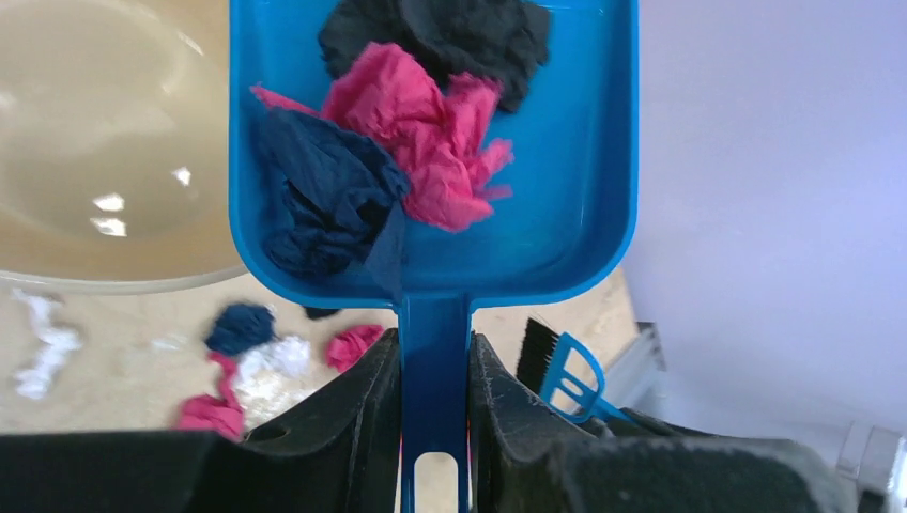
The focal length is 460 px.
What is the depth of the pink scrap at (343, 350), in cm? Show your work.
Physical span: about 5.4 cm
Edges: (329, 365), (370, 324)
Apparent span = sqrt((370 - 329)^2 + (365 - 324)^2) = 58 px
Distance = focal length * physical span / apparent span = 460 * 5.4 / 58 = 42.8 cm
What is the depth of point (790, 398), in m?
0.681
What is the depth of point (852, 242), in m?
0.544
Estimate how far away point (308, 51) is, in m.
0.136
